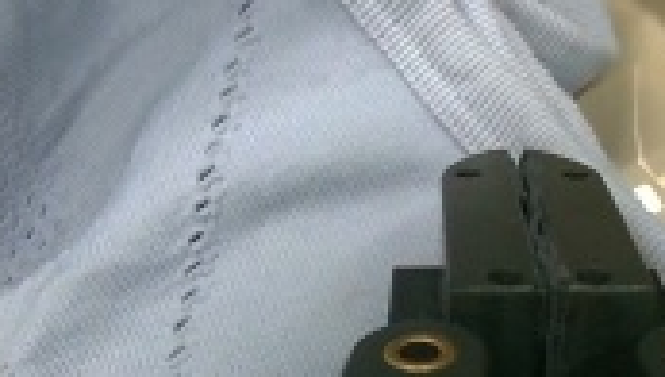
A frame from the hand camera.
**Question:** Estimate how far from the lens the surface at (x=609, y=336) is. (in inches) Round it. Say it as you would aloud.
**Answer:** Three inches.

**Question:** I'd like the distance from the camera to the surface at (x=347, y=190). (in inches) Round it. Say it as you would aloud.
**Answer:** Five inches.

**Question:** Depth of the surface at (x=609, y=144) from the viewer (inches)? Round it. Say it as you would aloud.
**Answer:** Seven inches.

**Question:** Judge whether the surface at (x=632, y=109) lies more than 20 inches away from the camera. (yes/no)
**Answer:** No.

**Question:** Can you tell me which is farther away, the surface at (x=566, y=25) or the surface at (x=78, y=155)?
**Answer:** The surface at (x=566, y=25).

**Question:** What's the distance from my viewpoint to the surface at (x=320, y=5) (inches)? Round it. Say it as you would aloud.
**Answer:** Five inches.

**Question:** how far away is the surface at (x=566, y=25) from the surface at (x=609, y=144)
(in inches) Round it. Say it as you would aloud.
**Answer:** One inch.

